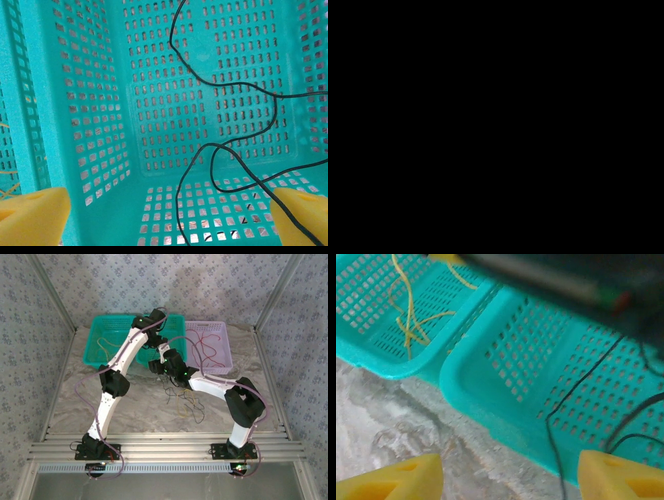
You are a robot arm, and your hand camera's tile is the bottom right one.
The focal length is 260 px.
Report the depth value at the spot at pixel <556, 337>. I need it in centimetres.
28.9 centimetres
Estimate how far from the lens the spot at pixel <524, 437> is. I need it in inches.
5.9 inches
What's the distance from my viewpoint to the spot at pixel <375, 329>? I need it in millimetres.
404 millimetres
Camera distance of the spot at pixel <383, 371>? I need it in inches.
8.2 inches
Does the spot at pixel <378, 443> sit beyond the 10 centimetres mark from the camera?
yes
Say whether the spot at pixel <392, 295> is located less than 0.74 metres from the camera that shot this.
yes
